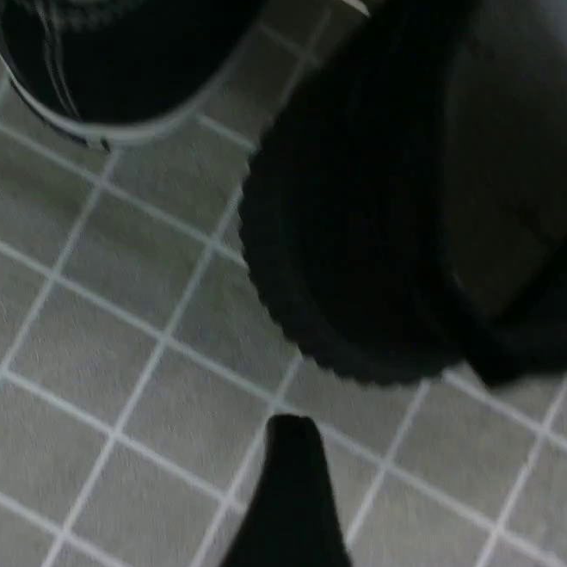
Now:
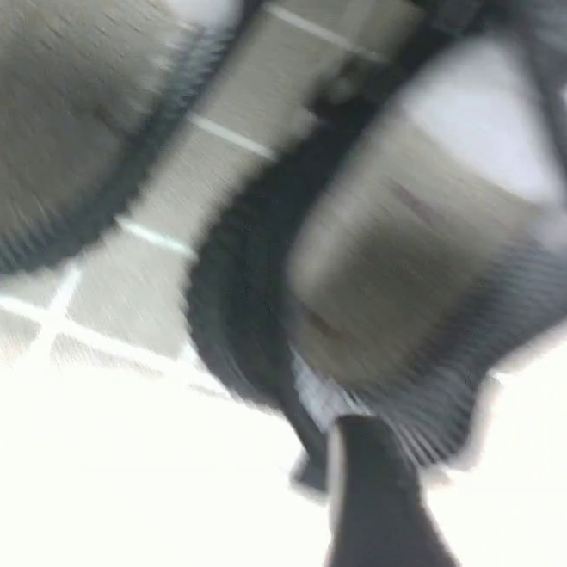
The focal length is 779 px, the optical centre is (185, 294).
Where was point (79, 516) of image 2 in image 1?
out of view
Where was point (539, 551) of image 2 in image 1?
out of view
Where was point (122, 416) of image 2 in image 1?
out of view
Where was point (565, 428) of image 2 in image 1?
out of view
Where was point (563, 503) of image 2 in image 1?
out of view
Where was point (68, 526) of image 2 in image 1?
out of view
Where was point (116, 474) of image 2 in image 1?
out of view
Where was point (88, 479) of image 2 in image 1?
out of view
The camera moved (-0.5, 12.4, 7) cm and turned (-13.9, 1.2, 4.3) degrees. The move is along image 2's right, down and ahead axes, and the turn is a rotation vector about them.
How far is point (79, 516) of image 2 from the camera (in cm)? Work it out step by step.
In image 1: out of view, so can't triangulate
Depth ≈ 26.4 cm
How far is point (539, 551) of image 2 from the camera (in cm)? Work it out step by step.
In image 1: out of view, so can't triangulate
Depth ≈ 27.1 cm
